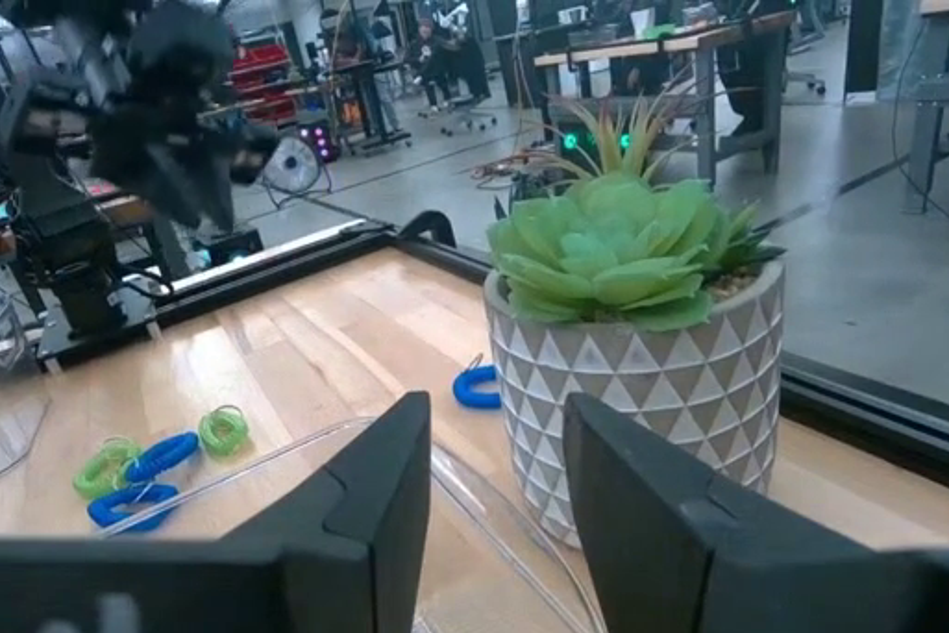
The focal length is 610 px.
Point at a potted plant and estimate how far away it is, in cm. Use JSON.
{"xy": [635, 284], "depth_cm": 20.9}
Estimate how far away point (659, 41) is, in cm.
286.1
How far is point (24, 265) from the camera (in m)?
0.625
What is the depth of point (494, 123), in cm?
424.6
